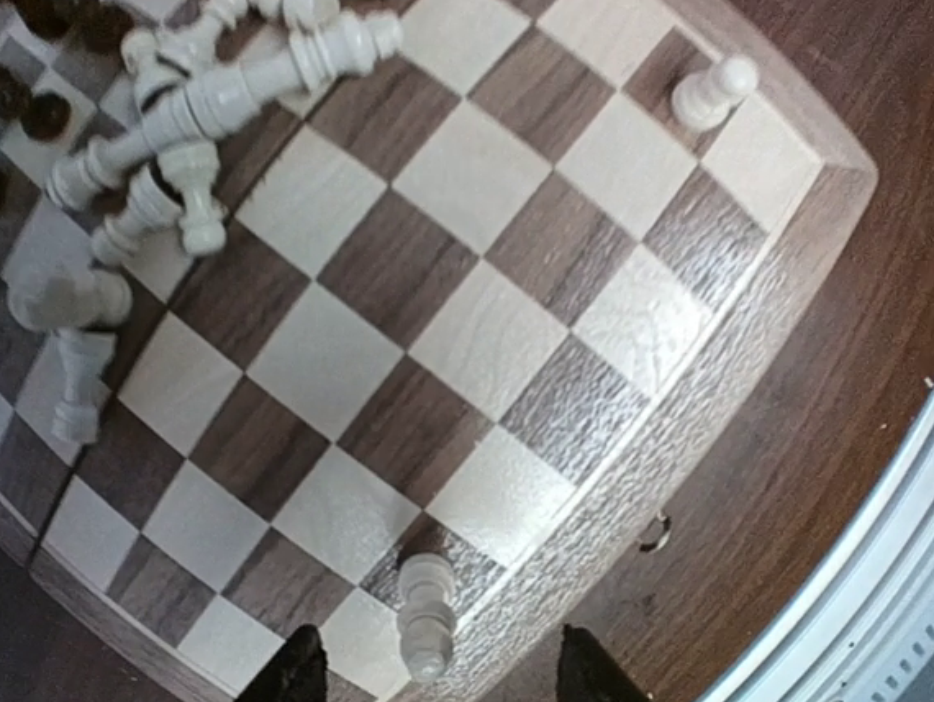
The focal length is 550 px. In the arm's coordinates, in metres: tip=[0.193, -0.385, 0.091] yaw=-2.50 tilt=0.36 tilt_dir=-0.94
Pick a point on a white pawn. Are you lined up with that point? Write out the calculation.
White pawn: pixel (705, 97)
Where the gripper would land: (442, 554)
Gap right in the picture ≈ 0.068 m
Gap up in the picture ≈ 0.121 m
Picture right, in the arm's axes = (cos(yaw), sin(yaw)) = (cos(-2.50), sin(-2.50)) = (-0.801, -0.598)
Picture up, in the arm's axes = (-sin(yaw), cos(yaw)) = (0.598, -0.801)
Move = gap right × picture right + gap up × picture up = 0.068 × (-0.801, -0.598) + 0.121 × (0.598, -0.801) = (0.018, -0.138) m
New position = tip + move = (0.193, -0.385) + (0.018, -0.138) = (0.211, -0.523) m
Distance to move = √(0.018² + (-0.138)²) = 0.139 m
Lined up (within 0.02 m)? 0.139 ≥ 0.02, so no
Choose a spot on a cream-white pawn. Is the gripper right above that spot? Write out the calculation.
Cream-white pawn: pixel (86, 353)
Where the gripper would land: (442, 554)
Gap right in the picture ≈ -0.093 m
Gap up in the picture ≈ 0.054 m
Picture right, in the arm's axes = (cos(yaw), sin(yaw)) = (cos(-2.50), sin(-2.50)) = (-0.801, -0.598)
Picture up, in the arm's axes = (-sin(yaw), cos(yaw)) = (0.598, -0.801)
Move = gap right × picture right + gap up × picture up = -0.093 × (-0.801, -0.598) + 0.054 × (0.598, -0.801) = (0.107, 0.012) m
New position = tip + move = (0.193, -0.385) + (0.107, 0.012) = (0.300, -0.373) m
Distance to move = √(0.107² + 0.012²) = 0.108 m
Lined up (within 0.02 m)? 0.108 ≥ 0.02, so no
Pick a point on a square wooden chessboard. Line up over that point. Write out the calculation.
Square wooden chessboard: pixel (494, 287)
Where the gripper would land: (442, 554)
Gap right in the picture ≈ 0.013 m
Gap up in the picture ≈ 0.070 m
Picture right, in the arm's axes = (cos(yaw), sin(yaw)) = (cos(-2.50), sin(-2.50)) = (-0.801, -0.598)
Picture up, in the arm's axes = (-sin(yaw), cos(yaw)) = (0.598, -0.801)
Move = gap right × picture right + gap up × picture up = 0.013 × (-0.801, -0.598) + 0.070 × (0.598, -0.801) = (0.031, -0.064) m
New position = tip + move = (0.193, -0.385) + (0.031, -0.064) = (0.224, -0.449) m
Distance to move = √(0.031² + (-0.064)²) = 0.071 m
Lined up before moving (within 0.02 m)? 0.071 ≥ 0.02, so no
